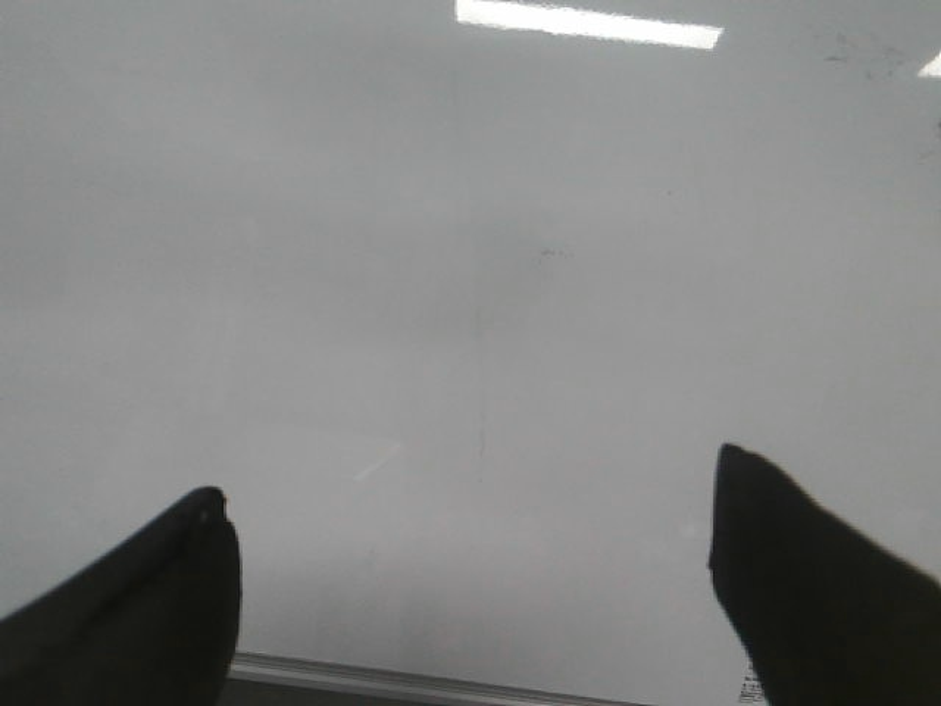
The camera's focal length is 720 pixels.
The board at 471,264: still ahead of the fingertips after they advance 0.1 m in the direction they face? Yes
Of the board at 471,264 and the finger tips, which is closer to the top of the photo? The board at 471,264
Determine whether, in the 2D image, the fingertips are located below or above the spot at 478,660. Above
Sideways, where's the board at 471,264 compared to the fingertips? Left: 0.002 m
